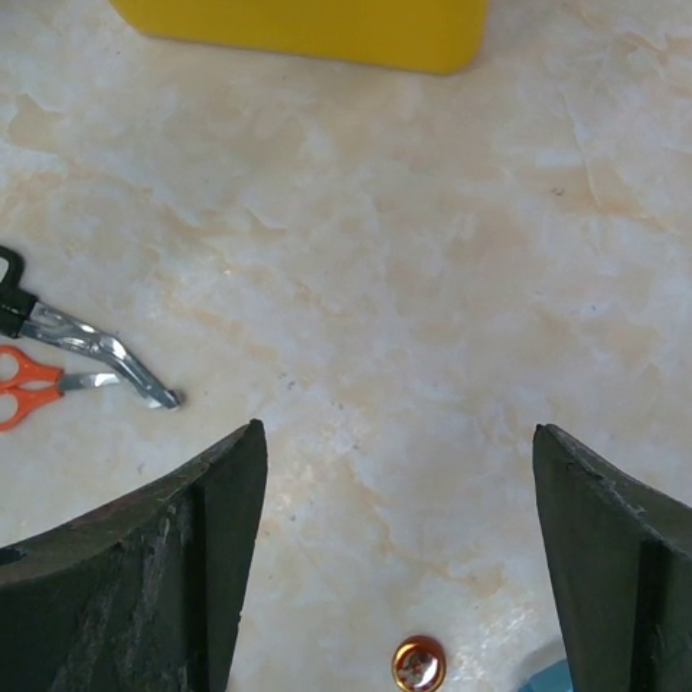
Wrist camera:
The side of the gripper that the scissors at (13,316) is on is the left.
In the gripper's forward direction, the gap from the tips to the scissors at (13,316) measures 15 centimetres.
